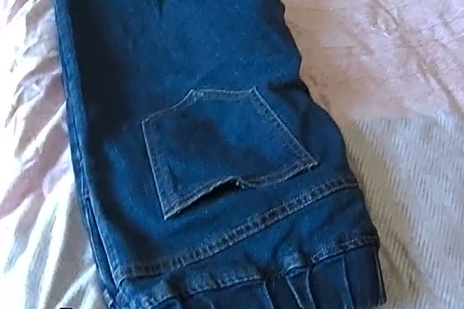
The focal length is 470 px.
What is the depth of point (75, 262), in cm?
36.8
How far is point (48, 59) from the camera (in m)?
0.47
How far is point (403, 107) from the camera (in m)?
0.41
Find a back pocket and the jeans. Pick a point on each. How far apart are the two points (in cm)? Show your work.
Back pocket: at (220, 138), depth ≈ 37.4 cm
Jeans: at (224, 208), depth ≈ 33.4 cm
Offset in the image plane ≈ 5.7 cm
Depth offset = 37.4 - 33.4 = 4.0 cm
Straight-line distance = √(offset in the image plane² + depth offset²) = √(5.7² + 4.0²) = 7.0 cm
